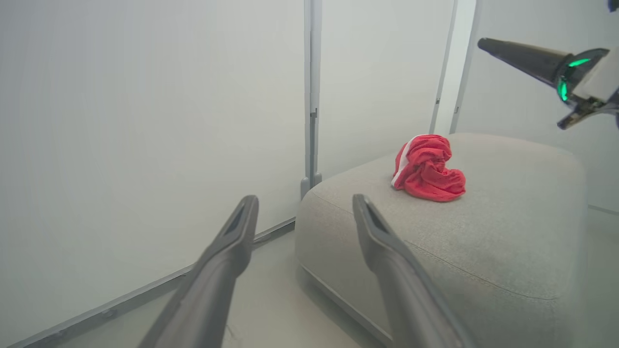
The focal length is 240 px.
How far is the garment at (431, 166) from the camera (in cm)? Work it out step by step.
Actual size ≈ 13.3 cm
Edges: (425, 198), (438, 135)
Size in pixels = √((438 - 425)² + (198 - 135)²) = 64 px
Distance from the camera = focal length · actual size / size in pixels = 240 · 13.3 / 64 = 49.9 cm
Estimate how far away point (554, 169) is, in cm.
64.2
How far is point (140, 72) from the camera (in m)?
0.49
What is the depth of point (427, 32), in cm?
116.7
